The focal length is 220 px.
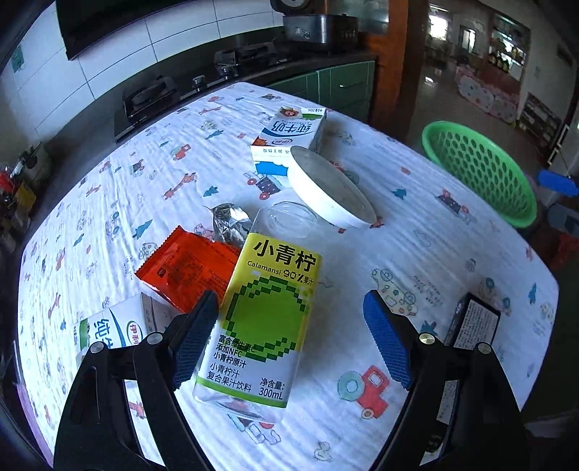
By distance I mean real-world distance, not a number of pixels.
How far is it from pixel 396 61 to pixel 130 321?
121.5 cm

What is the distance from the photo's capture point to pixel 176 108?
1.538ft

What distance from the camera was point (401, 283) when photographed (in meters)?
0.166

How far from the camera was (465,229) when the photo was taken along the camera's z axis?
0.610 feet

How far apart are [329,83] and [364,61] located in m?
0.250

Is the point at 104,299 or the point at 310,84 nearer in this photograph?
the point at 104,299

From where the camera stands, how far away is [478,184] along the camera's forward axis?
1.261ft

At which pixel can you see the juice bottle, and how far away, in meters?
[266, 319], 0.116 meters

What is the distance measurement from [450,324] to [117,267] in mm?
340

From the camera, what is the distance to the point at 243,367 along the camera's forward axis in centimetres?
10.0

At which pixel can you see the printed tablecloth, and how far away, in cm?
[416, 253], 17.9 cm

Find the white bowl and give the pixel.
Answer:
(328, 188)

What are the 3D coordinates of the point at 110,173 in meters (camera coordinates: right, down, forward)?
(-0.347, -0.117, 0.314)

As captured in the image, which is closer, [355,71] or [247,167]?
[247,167]

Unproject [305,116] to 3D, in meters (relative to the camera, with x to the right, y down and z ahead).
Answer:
(0.018, -0.150, 0.257)

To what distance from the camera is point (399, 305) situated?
0.513 feet

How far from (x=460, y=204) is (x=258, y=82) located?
63.1 centimetres

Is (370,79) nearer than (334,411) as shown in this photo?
No

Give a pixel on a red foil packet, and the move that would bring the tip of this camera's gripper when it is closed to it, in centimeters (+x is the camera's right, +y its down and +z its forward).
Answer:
[188, 269], offset (-8.1, -0.6, 3.3)

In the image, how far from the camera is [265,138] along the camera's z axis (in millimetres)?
228

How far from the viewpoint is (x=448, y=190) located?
0.217m
